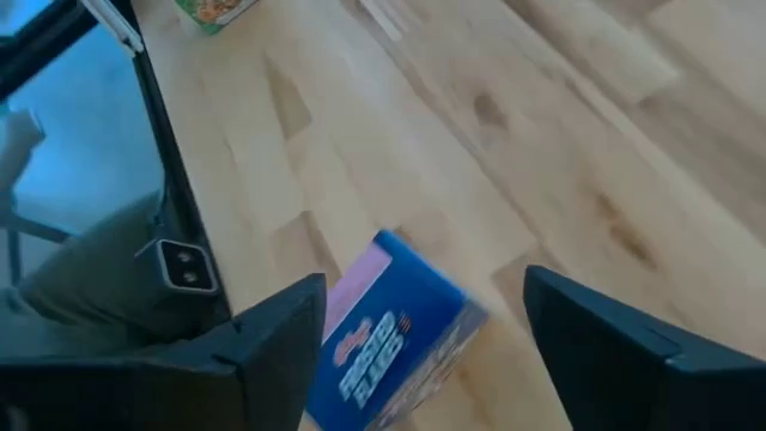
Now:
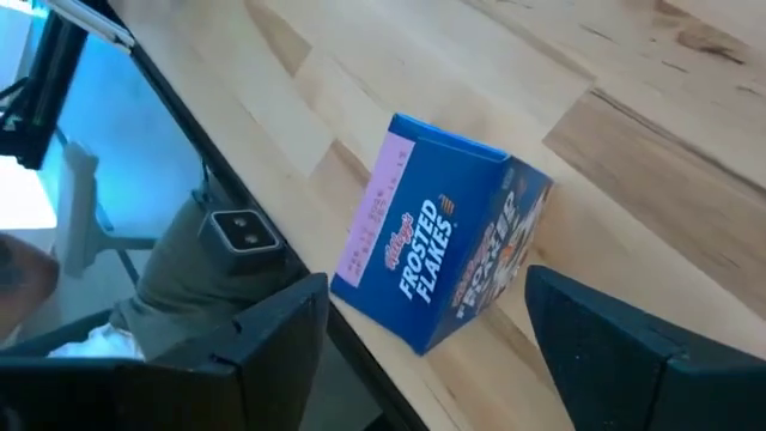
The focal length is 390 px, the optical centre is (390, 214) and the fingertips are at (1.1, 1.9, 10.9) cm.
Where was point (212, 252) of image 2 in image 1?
[144, 278]
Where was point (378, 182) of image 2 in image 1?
[348, 282]
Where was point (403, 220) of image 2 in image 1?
[362, 324]
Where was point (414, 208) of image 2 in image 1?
[375, 316]
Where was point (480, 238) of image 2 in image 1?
[424, 360]
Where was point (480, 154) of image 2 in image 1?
[447, 291]
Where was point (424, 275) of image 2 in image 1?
[365, 380]
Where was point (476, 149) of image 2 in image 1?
[444, 284]
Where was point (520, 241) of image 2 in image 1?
[450, 361]
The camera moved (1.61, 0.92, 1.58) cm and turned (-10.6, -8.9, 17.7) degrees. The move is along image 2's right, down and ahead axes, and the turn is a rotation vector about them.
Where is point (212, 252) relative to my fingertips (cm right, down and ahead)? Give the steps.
In image 1: (144, 278)
Lens distortion: small
Without the rotation = (144, 278) rotated by (10.6, 8.9, -17.7) degrees = (243, 260)
Parallax in x = 243 - 212 = 31 px
Pixels from centre = 243 - 390 = -147 px
Depth = (focal length * move right - pixels from centre * move ahead) / parallax = (390 * 1.61 - (-147) * 1.58) / 31 = (627.9 - (-232.26)) / 31 = 860.16 / 31 = 27.7 cm
Right of the camera ~ -12.8 cm
Down from the camera ~ 2.7 cm
From the fingertips = (right, down, depth) - fingertips = (-12.8, 2.7, 27.7) - (1.1, 1.9, 10.9) = (-13.9, 0.8, 16.8) cm
Between the fingers? no
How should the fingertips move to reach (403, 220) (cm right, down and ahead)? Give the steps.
In image 1: (362, 324)
Lens distortion: small
Without the rotation = (362, 324) rotated by (10.6, 8.9, -17.7) degrees = (445, 245)
Parallax in x = 445 - 403 = 42 px
Pixels from centre = 445 - 390 = 55 px
Depth = (focal length * move right - pixels from centre * move ahead) / parallax = (390 * 1.61 - 55 * 1.58) / 42 = (627.9 - 86.9) / 42 = 541 / 42 = 12.9 cm
Right of the camera = (x - centre x) * depth / focal length = (403 - 390) * 12.9 / 390 = 0.4 cm
Down from the camera = (y - centre y) * depth / focal length = (220 - 214) * 12.9 / 390 = 0.2 cm
From the fingertips = (right, down, depth) - fingertips = (0.4, 0.2, 12.9) - (1.1, 1.9, 10.9) = (-0.7, -1.7, 2.0) cm
Between the fingers? no
